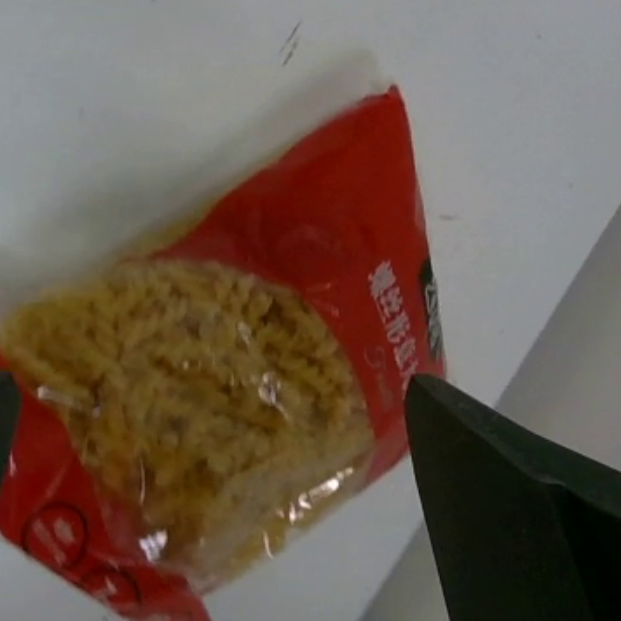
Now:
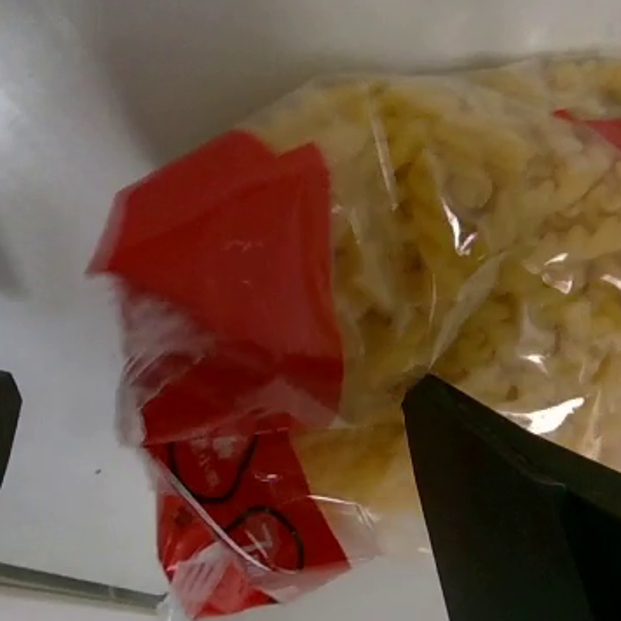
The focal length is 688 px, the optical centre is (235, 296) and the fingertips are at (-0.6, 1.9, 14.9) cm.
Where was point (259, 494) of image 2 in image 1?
[96, 562]
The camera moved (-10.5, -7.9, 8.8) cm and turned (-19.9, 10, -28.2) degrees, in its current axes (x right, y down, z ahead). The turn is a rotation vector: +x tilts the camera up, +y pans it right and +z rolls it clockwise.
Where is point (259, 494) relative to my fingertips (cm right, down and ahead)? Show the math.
Match in image 1: (96, 562)
Lens distortion: small
Corrected for the turn = (96, 562) rotated by (19.9, -10, 28.2) degrees = (-76, 202)
Disparity in x = -76 - 259 = -335 px
Pixels from centre = -76 - 235 = -311 px
Depth = (focal length * move right - pixels from centre * move ahead) / disparity = (688 * (-10.5) - (-311) * 8.8) / (-335) = (-7224 - (-2736.8)) / (-335) = -4487.2 / (-335) = 13.4 cm
Right of the camera = (x - centre x) * depth / focal length = (259 - 235) * 13.4 / 688 = 0.5 cm
Down from the camera = (y - centre y) * depth / focal length = (494 - 296) * 13.4 / 688 = 3.9 cm
From the fingertips = (right, down, depth) - fingertips = (0.5, 3.9, 13.4) - (-0.6, 1.9, 14.9) = (1.1, 2.0, -1.5) cm
Between the fingers? yes
